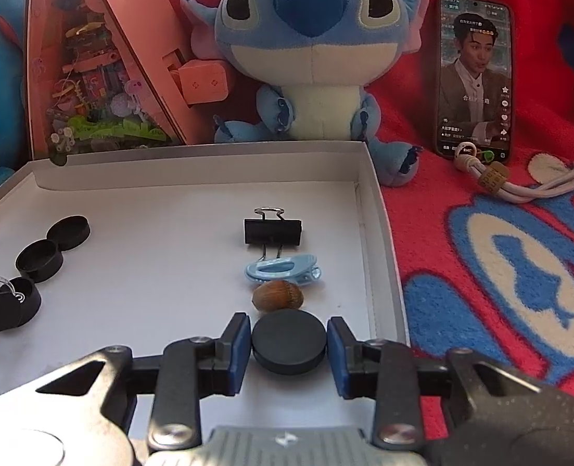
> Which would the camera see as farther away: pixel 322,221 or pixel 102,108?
pixel 102,108
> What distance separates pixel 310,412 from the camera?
14.9cm
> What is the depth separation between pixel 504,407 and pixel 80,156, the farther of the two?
24.2cm
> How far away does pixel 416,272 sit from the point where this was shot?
21.1cm
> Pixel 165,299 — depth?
20.5cm
